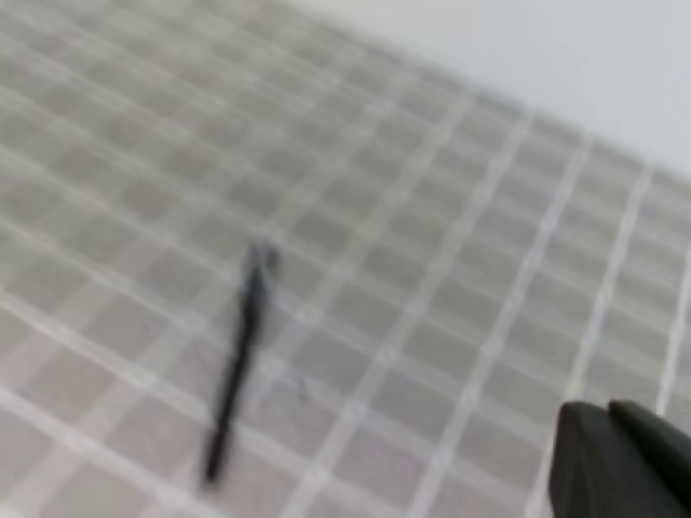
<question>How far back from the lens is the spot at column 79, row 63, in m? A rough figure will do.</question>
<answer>It's 0.48 m away.</answer>
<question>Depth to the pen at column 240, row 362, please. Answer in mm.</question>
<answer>About 366 mm from the camera.</answer>
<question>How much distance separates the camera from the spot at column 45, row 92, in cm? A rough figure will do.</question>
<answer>Estimated at 45 cm.</answer>
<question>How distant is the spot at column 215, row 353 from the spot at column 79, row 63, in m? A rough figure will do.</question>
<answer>Close to 0.25 m.</answer>
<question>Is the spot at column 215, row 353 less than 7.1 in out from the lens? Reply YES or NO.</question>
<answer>NO.</answer>
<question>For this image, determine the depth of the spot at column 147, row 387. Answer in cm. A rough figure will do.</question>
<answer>Depth: 35 cm.</answer>
